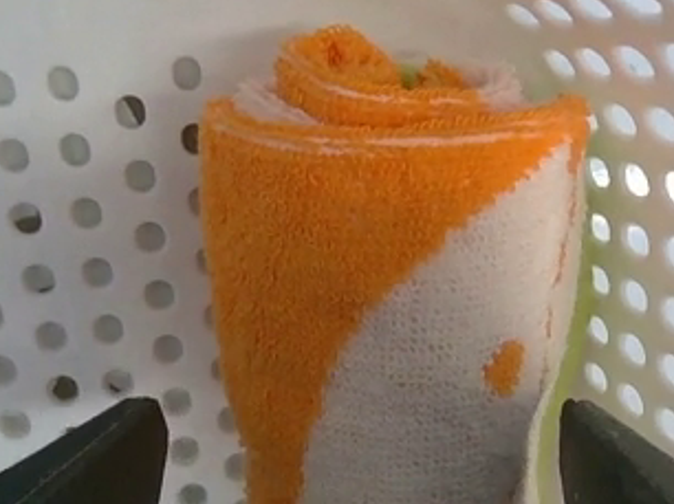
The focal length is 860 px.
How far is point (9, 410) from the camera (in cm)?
16.6
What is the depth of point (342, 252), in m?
0.115
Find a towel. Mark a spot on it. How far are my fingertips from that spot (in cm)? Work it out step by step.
Where the fingertips would meet: pixel (358, 415), depth ~ 14.8 cm
Towel: pixel (395, 216), depth ~ 11.3 cm
Forward = object depth - fingertip depth = 11.3 - 14.8 = -3.5 cm
Right of the fingertips ~ 0.7 cm
Down from the fingertips ~ -3.2 cm
Distance = sqrt(forward**2 + right**2 + down**2) = sqrt((-3.5)**2 + 0.7**2 + (-3.2)**2) = 4.8 cm
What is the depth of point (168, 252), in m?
0.161
